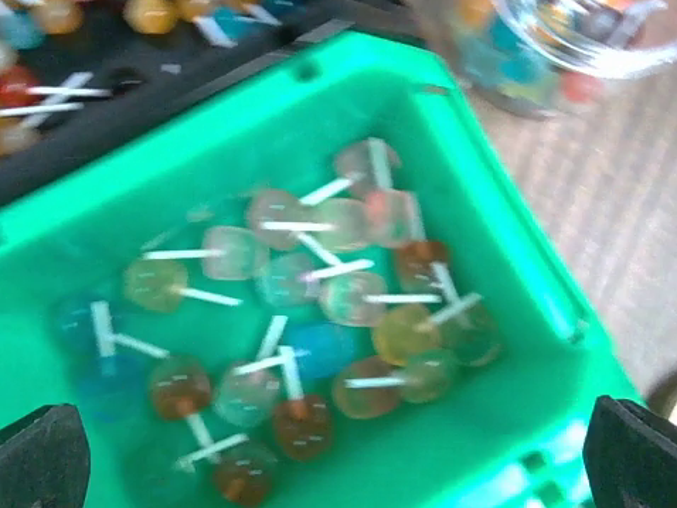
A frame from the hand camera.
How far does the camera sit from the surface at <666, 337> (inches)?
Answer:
8.9 inches
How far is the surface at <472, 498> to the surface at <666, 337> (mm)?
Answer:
140 millimetres
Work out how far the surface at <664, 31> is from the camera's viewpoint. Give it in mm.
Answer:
241 millimetres
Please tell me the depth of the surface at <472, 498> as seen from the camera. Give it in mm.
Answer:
133 millimetres
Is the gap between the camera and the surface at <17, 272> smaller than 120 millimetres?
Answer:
nope
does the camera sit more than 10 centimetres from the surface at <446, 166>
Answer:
yep
